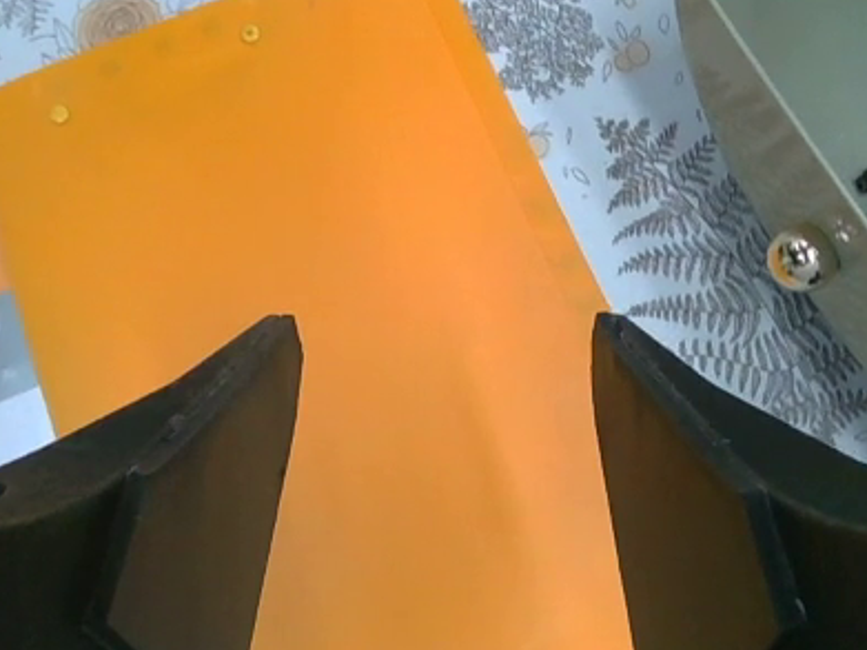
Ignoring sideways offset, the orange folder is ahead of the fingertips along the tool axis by 17 cm.
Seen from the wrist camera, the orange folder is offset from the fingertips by 6 cm left.
